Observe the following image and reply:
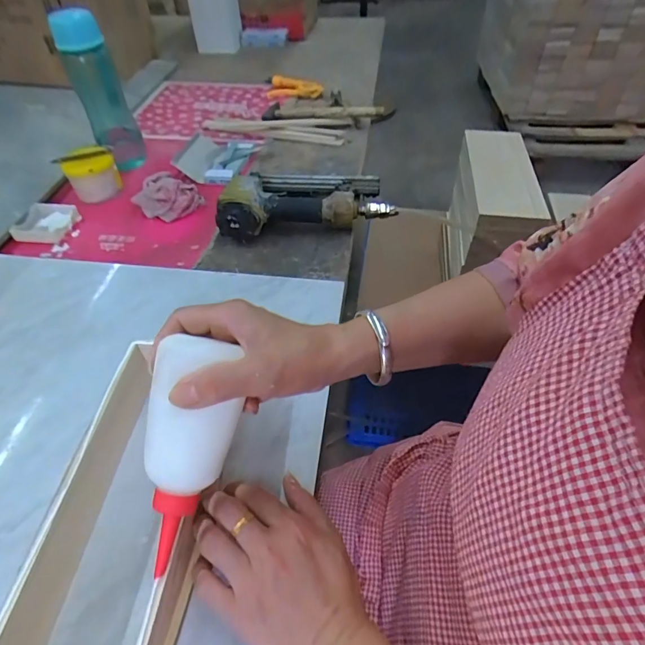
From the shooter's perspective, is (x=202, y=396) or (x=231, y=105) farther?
(x=231, y=105)

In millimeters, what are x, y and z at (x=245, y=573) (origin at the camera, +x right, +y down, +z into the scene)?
(-53, 172, 296)

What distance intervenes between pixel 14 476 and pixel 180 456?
227 millimetres

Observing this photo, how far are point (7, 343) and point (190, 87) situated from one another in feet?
2.676

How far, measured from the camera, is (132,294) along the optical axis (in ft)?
1.762

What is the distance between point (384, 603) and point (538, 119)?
7.559 ft

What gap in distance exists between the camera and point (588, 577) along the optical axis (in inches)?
5.47

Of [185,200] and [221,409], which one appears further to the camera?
[185,200]

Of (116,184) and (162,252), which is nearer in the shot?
(162,252)

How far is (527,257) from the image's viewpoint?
336 millimetres

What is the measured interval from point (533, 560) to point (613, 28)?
2423 mm

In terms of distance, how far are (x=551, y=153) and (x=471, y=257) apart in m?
1.585

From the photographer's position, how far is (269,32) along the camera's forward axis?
51.52 inches

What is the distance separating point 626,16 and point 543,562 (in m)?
2.437

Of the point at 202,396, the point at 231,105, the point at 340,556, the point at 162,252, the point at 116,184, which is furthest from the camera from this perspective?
the point at 231,105

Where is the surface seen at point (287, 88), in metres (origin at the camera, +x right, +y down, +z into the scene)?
(-0.083, -0.550, 1.010)

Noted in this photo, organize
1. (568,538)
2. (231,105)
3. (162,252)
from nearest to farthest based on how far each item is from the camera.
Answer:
(568,538) < (162,252) < (231,105)

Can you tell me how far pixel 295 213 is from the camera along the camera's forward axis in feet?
2.062

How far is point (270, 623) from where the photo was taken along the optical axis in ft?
0.955

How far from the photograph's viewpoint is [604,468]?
0.146 m

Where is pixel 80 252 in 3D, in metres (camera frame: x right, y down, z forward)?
(-0.366, -0.105, 0.650)

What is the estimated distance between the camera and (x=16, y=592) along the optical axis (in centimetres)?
28.4

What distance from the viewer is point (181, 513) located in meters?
0.283
